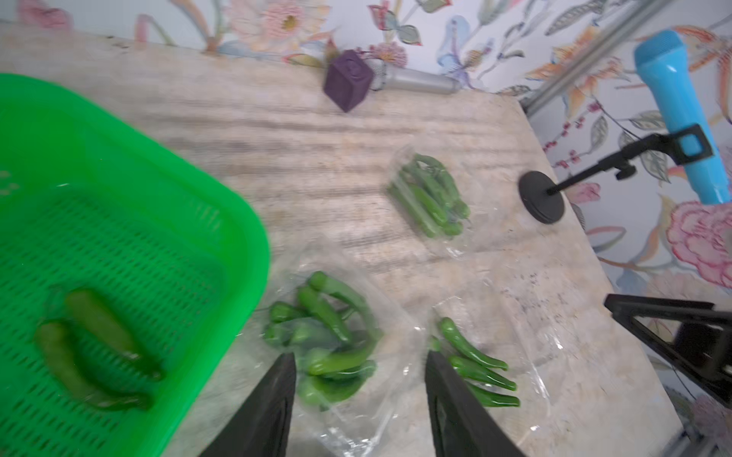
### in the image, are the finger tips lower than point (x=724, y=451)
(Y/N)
N

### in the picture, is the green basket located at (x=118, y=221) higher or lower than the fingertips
Higher

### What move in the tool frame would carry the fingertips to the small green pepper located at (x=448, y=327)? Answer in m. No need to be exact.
Right: 0.11 m, down: 0.17 m, forward: 0.18 m

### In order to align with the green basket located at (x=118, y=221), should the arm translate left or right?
Left

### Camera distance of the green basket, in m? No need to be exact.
0.26 m

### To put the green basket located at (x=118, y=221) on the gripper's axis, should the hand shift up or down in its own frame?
Down

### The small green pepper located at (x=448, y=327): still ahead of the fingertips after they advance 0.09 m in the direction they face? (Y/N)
Y

